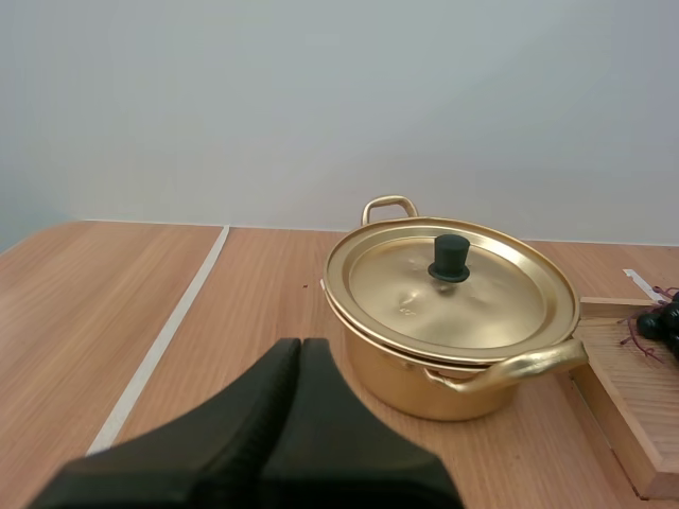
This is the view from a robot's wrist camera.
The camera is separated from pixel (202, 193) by 48.1 cm.
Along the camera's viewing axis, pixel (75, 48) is 40.3 cm out.
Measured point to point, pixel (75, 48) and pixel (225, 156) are 17.2 cm apart.
